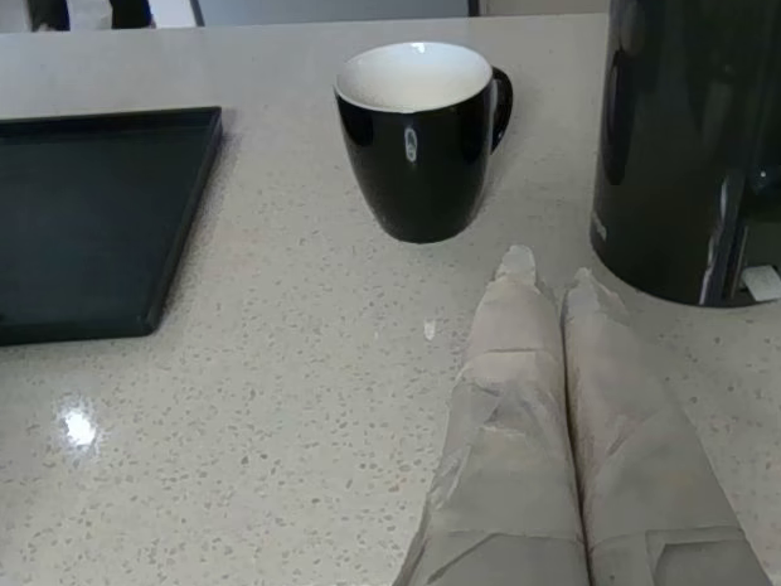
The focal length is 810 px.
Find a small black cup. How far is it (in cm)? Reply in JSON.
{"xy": [425, 119], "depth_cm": 42.8}
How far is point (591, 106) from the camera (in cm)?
62.5
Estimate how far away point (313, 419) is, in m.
0.401
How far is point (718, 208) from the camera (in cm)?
40.1
